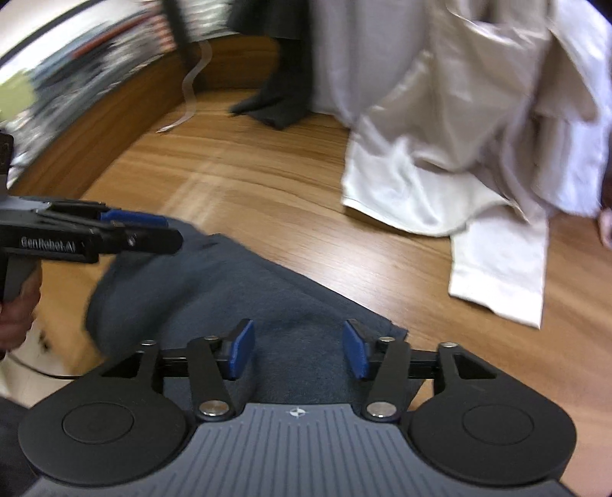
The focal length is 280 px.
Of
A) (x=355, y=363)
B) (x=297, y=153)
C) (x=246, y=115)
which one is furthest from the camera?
(x=246, y=115)

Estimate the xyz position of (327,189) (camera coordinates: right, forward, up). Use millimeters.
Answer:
(35, 329, 83)

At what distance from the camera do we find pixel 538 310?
20.7 cm

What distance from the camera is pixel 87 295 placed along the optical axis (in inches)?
12.38

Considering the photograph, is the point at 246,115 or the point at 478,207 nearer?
the point at 478,207

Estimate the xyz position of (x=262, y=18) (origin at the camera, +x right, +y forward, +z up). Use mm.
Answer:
(-46, 288, 329)

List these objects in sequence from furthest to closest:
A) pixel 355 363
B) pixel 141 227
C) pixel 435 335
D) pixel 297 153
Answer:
pixel 297 153, pixel 435 335, pixel 141 227, pixel 355 363

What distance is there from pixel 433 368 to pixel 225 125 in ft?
1.596

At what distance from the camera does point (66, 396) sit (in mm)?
49

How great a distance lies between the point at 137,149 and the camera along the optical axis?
48.2 cm

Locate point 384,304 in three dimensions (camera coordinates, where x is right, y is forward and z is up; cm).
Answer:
(7.8, 24.7, -3.8)

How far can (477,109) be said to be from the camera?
218 mm

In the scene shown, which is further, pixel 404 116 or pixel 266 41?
pixel 266 41

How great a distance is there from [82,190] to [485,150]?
2.138 ft

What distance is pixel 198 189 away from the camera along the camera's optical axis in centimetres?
37.2

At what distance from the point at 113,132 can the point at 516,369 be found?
0.706 metres

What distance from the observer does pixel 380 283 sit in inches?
10.16

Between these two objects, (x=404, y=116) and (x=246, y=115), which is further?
(x=246, y=115)

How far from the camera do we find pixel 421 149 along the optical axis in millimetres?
303

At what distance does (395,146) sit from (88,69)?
545 mm

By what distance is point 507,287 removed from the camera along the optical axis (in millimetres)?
226

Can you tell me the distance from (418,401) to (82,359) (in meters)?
0.359

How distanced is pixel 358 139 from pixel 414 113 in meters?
0.079
